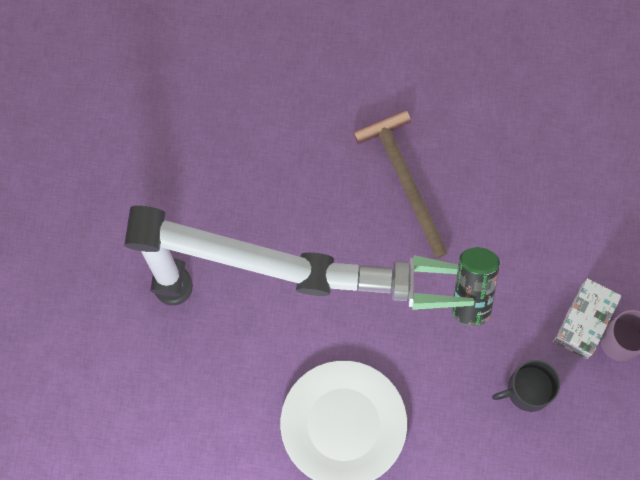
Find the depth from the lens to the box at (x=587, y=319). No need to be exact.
2.7 meters
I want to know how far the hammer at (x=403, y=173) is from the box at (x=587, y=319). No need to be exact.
0.4 meters
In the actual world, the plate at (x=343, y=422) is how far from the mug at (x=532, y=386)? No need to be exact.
0.4 meters
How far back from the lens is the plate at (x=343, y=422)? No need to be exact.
2.7 meters
